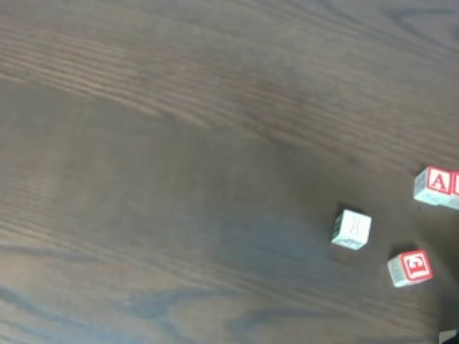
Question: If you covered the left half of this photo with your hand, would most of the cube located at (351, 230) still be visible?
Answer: yes

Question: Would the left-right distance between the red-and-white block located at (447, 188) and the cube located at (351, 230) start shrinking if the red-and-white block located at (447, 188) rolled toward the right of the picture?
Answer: no

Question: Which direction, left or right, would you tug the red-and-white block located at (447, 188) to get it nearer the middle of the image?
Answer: left

